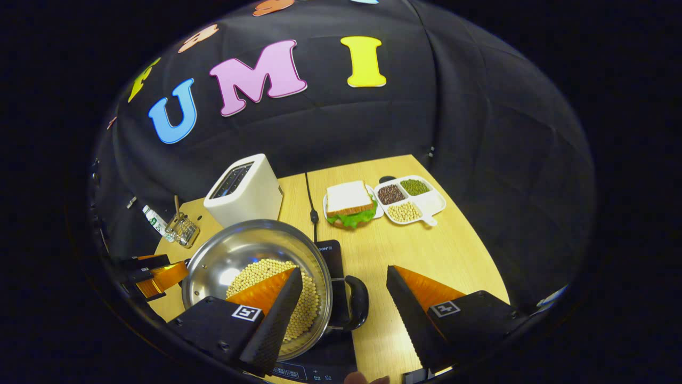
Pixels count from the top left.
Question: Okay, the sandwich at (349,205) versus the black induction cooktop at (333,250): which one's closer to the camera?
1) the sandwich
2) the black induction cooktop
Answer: 2)

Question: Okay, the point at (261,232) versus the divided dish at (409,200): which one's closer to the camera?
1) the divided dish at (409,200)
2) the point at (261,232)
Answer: 2)

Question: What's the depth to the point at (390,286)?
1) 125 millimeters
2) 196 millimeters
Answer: 1)

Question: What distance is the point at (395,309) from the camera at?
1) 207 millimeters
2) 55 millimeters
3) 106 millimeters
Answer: 1)

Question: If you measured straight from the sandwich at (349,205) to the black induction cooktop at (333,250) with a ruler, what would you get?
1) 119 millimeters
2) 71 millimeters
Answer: 1)

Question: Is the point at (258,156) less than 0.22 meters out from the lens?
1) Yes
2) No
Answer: 2)

